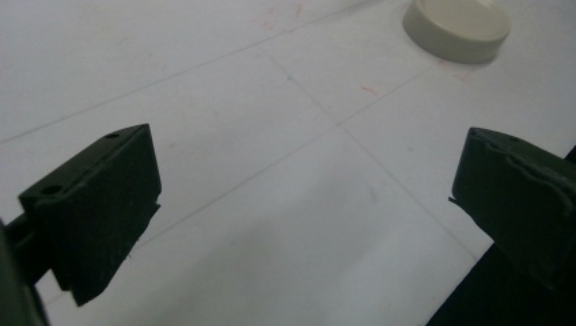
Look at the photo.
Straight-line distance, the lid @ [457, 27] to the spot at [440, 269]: 19.0 cm.
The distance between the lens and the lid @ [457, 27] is 23.2 cm.
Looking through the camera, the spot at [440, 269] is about 14.8 cm away.
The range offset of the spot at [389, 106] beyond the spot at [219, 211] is 5.5 cm.
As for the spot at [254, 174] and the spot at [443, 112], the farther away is the spot at [443, 112].
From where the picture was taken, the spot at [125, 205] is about 7.2 cm away.
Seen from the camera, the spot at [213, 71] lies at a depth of 20.2 cm.
